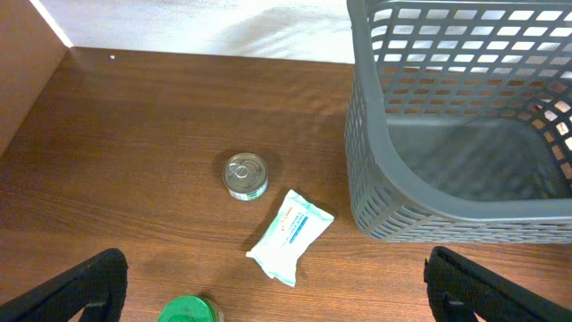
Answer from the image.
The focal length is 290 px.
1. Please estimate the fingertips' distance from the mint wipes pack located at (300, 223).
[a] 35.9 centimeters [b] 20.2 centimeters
a
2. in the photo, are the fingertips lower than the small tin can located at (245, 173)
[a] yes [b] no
a
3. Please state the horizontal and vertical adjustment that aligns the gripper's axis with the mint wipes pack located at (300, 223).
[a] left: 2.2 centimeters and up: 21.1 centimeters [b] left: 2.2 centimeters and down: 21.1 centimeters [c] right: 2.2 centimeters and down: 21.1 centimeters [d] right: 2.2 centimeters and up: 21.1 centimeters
c
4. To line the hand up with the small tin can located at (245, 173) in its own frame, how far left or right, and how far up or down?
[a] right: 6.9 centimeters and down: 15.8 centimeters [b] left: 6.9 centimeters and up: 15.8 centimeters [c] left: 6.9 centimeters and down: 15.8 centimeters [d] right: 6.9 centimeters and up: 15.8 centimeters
c
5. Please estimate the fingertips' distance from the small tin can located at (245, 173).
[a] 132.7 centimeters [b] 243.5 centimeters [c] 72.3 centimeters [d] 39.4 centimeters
d
